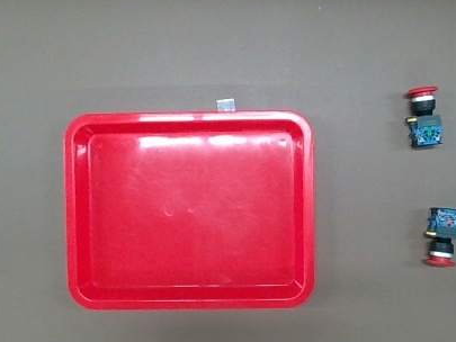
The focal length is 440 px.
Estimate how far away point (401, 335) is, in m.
0.611
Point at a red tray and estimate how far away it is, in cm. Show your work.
Location: (189, 205)
Opposite edges: (67, 211), (313, 209)
Apparent span = √((313 − 67)² + (211 − 209)²) = 246 px
Physical span ≈ 32.8 cm
Distance from the camera = focal length × physical span / apparent span = 440 × 32.8 / 246 = 58.7 cm
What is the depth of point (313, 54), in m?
0.600
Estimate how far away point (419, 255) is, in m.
0.607
